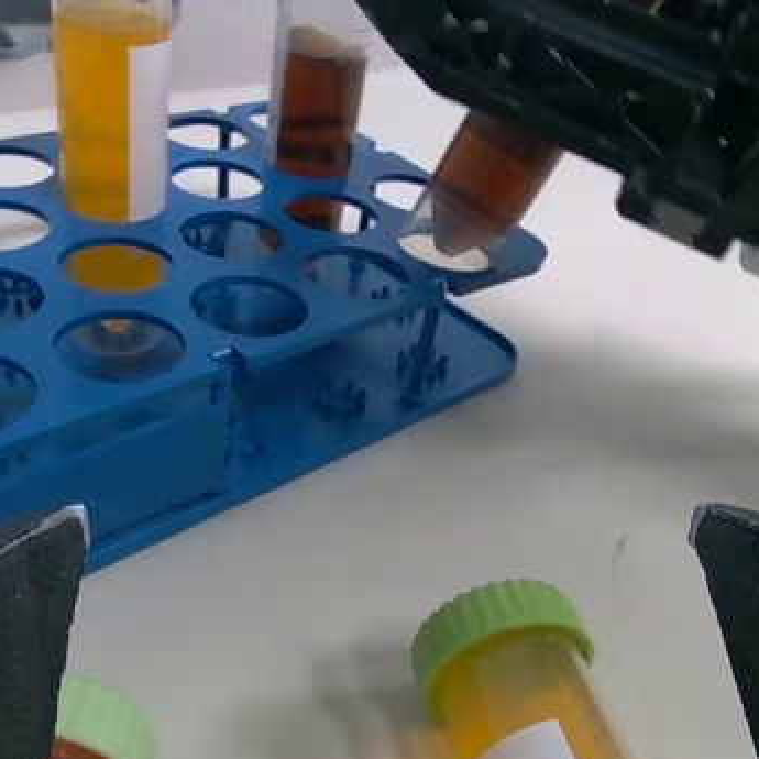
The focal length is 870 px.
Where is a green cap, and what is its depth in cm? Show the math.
Pixel: (520, 606)
Edge pixels: (412, 655), (577, 614)
Span in the image = √((577 - 412)² + (655 - 614)²) = 170 px
Actual span ≈ 3.1 cm
Distance from the camera = focal length × actual span / span in the image = 870 × 3.1 / 170 = 15.9 cm
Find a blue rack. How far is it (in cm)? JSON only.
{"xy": [271, 313], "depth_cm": 21.7}
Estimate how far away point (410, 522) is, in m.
0.219
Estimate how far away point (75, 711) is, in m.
0.131
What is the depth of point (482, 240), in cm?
22.5
